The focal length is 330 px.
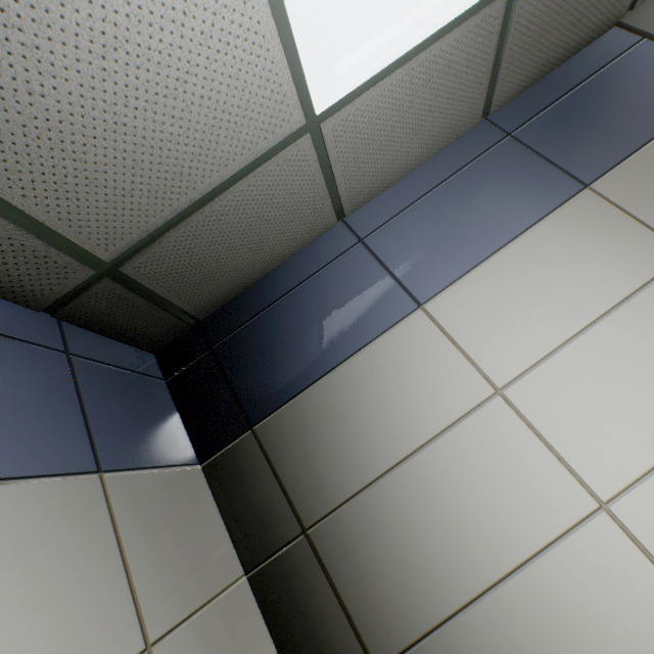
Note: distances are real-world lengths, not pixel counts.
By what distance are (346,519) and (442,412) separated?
60 centimetres

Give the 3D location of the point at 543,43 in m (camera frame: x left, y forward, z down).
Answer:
(-1.10, 1.67, -1.44)

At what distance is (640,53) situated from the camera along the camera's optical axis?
1.78 m

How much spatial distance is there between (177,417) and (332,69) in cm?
166

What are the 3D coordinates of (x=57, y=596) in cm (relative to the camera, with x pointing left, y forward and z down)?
(62, 76, 62)

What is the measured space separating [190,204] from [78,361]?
758mm

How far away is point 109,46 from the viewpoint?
2.72 ft

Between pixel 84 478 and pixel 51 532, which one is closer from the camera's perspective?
pixel 51 532

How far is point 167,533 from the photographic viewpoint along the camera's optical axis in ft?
3.74

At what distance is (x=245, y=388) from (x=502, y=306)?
1.28 meters

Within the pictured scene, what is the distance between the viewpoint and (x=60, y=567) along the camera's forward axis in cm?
80

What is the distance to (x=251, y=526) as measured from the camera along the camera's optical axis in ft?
4.65

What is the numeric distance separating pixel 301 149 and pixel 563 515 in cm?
173

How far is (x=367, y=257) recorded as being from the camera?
174cm

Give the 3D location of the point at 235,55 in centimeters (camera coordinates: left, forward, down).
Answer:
(28, 99, -82)

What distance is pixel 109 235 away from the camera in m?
1.19

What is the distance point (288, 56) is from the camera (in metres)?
1.08

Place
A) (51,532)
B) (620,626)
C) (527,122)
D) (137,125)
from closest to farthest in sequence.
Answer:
(51,532), (137,125), (620,626), (527,122)

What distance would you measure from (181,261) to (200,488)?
3.34ft

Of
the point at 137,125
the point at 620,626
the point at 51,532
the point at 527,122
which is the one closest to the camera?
the point at 51,532

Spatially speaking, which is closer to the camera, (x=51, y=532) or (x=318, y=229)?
(x=51, y=532)

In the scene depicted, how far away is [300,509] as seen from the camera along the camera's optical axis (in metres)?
1.40

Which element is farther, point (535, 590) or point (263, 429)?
point (263, 429)
